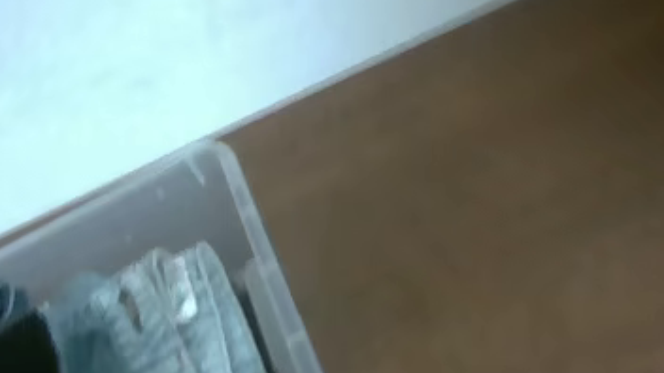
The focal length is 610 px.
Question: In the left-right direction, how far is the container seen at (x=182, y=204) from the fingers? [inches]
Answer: 5.0 in left

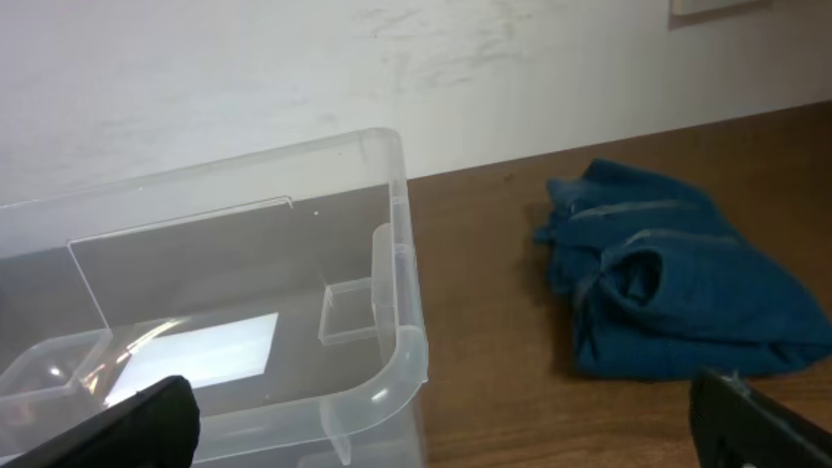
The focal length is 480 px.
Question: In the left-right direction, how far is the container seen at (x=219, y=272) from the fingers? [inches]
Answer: 7.2 in left

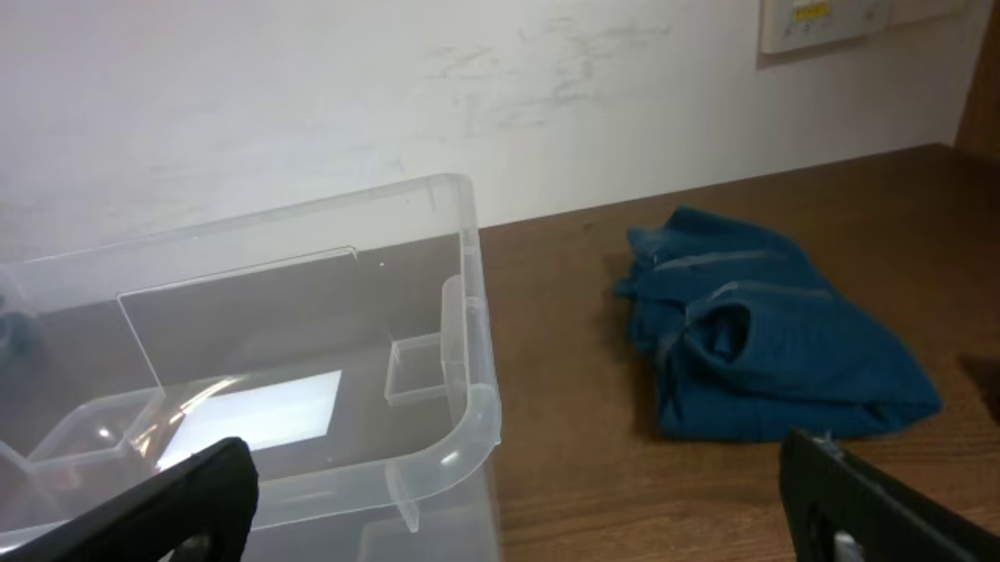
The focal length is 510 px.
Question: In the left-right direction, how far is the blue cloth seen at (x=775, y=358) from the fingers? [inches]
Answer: 5.7 in right

